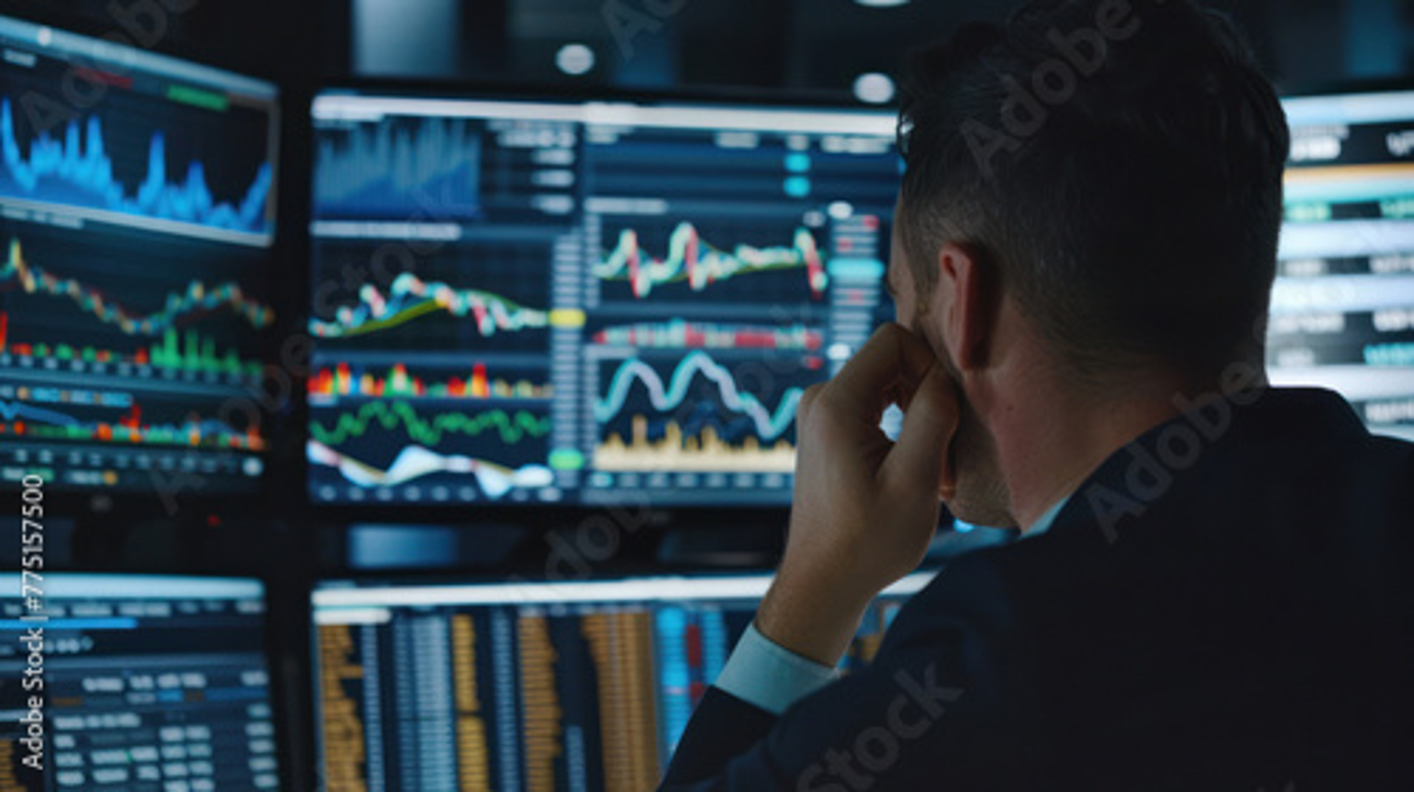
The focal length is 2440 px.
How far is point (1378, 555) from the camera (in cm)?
125.6
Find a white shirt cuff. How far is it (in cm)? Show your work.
Position in the image: (770, 674)
Opposite edges: (722, 668), (832, 680)
Apparent size = sqrt((832 - 722)^2 + (680 - 668)^2) = 111 px
True size: about 6.7 cm
Depth = focal length * true size / apparent size = 2440 * 6.7 / 111 = 147.3 cm
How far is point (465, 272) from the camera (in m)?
2.02
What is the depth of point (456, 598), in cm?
196.1
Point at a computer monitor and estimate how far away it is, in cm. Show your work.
Position in the image: (581, 295)
Opposite edges: (315, 329), (886, 250)
Apparent size = sqrt((886 - 315)^2 + (329 - 250)^2) = 576 px
True size: about 48.3 cm
Depth = focal length * true size / apparent size = 2440 * 48.3 / 576 = 204.6 cm
